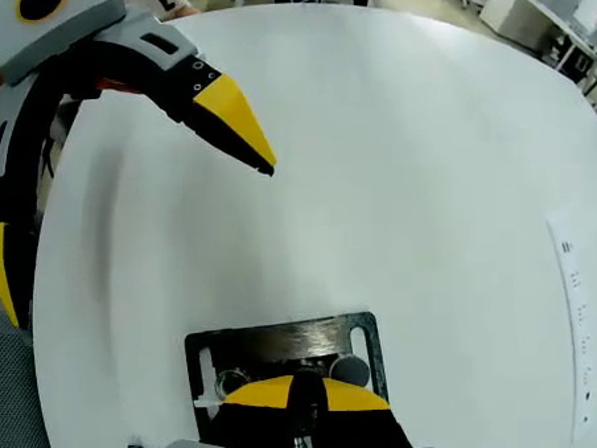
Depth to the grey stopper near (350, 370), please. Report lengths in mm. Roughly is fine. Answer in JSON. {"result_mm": 121}
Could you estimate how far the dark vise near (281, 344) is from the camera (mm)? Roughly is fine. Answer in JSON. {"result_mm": 142}
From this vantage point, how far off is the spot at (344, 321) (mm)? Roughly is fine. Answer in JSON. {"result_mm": 149}
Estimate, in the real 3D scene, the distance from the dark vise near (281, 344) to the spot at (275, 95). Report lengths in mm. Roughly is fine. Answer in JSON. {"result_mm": 245}
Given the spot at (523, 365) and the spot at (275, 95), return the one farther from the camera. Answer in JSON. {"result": "spot at (275, 95)"}
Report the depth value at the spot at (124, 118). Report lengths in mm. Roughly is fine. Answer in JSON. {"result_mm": 266}
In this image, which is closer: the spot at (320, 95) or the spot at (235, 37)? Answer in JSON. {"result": "spot at (320, 95)"}
